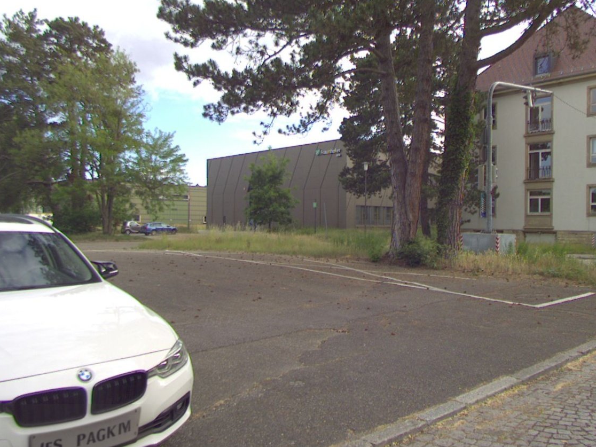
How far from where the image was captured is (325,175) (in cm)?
5812

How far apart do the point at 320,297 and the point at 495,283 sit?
4674 mm

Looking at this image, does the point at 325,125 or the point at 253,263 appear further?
the point at 325,125

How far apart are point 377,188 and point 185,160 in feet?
49.5

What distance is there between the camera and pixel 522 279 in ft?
42.1

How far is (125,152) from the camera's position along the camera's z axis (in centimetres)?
4401

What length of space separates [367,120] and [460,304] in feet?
115

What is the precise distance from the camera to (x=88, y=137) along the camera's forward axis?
3574cm

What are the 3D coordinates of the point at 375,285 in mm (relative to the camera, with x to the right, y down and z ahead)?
(1670, 1277, 11410)

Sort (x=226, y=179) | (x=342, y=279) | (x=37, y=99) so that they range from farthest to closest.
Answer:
1. (x=226, y=179)
2. (x=37, y=99)
3. (x=342, y=279)

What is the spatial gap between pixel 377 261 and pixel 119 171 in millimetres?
29132

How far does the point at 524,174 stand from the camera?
41.8 meters

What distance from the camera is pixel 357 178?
139 ft

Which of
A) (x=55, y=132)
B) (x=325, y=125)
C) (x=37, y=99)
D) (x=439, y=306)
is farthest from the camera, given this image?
(x=55, y=132)

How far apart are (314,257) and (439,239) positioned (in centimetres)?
421

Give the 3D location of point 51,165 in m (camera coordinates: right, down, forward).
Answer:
(-19.86, -4.52, 42.37)

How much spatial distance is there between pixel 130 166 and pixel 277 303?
3220 cm

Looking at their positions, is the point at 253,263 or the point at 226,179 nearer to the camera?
the point at 253,263

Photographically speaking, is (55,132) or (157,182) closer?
(157,182)

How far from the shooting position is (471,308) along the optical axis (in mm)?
8855

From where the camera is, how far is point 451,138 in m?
16.4

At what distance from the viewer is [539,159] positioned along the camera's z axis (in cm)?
4343

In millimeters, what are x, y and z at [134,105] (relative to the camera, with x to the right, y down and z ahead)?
(-12289, -8529, 39668)
